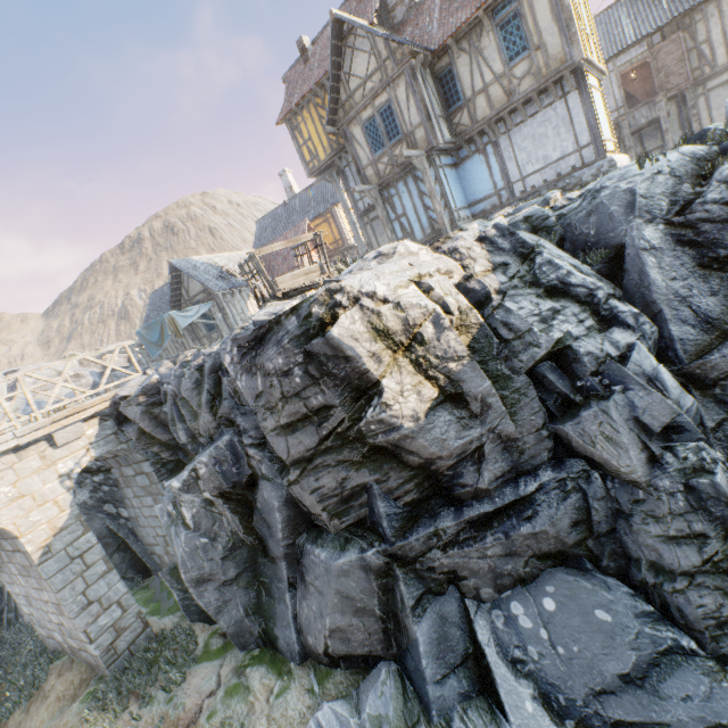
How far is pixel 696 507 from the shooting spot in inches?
219

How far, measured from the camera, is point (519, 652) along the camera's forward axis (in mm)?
6117

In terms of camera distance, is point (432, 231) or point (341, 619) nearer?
point (341, 619)

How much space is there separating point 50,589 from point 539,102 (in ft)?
65.3

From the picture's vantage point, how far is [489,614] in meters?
6.50

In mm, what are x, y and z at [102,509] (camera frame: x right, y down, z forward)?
(-8707, 4837, 12141)

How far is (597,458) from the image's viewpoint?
599cm

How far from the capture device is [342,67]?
585 inches

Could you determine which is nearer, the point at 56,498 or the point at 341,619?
the point at 341,619

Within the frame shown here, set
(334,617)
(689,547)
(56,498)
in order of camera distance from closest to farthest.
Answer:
(689,547), (334,617), (56,498)

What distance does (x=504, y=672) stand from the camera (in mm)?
5938

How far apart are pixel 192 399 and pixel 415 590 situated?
5.94 metres

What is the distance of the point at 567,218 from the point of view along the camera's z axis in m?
8.74

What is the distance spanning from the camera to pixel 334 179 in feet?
65.6

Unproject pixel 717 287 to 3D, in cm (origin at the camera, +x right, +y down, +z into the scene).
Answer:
(669, -145, 689)

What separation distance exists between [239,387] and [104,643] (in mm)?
7337

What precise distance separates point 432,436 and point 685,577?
422 cm

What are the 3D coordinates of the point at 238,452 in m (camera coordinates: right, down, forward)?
(-2.62, 1.84, 7.59)

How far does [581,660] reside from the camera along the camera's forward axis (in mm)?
5707

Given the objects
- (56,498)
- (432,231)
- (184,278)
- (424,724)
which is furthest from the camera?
(184,278)

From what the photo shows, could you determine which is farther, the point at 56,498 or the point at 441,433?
the point at 56,498

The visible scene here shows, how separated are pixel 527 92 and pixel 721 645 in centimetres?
1503

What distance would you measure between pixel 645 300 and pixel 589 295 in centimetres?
119
